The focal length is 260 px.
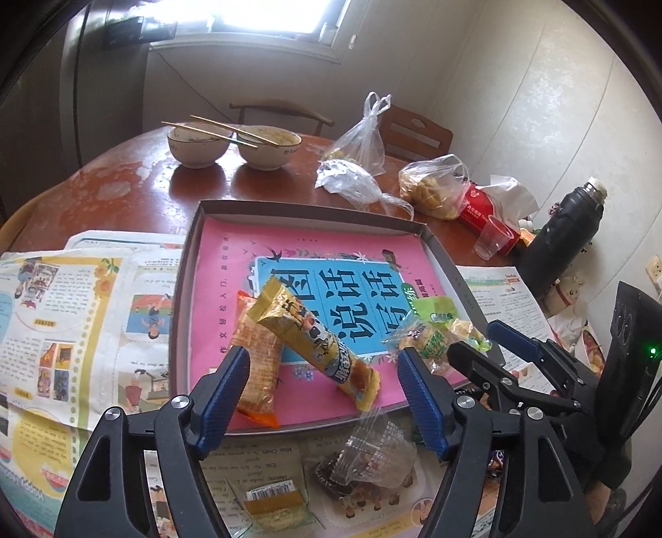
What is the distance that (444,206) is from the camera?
1.456ft

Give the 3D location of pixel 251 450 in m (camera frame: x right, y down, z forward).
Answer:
(-0.051, 0.115, 0.144)

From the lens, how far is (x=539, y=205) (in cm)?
68.7

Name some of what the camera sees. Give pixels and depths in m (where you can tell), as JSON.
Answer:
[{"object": "long yellow snack bar", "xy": [306, 331], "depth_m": 0.163}, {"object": "clear wrapper", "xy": [364, 455]}, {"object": "small yellow packet", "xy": [273, 497], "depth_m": 0.111}, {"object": "orange packet", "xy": [257, 373], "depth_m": 0.152}, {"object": "black flask", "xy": [559, 232]}, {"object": "grey tray", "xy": [182, 290], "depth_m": 0.177}]

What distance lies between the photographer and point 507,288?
38.3 centimetres

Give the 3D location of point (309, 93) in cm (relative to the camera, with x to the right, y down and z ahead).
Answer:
(-7.8, -90.8, 97.6)

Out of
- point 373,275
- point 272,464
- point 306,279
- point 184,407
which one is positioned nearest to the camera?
point 184,407

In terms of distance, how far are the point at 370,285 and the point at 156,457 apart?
0.835ft

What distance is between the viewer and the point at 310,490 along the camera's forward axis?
0.133 m

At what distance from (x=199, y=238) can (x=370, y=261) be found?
191 mm

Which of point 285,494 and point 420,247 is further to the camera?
point 420,247

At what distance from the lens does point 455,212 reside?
0.458 metres

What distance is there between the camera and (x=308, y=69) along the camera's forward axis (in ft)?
2.872

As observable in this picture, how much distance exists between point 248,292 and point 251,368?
0.085 meters

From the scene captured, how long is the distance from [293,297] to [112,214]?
0.931ft

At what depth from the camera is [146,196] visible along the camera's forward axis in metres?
0.277

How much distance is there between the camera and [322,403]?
176 millimetres

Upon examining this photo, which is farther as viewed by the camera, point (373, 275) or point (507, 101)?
point (507, 101)
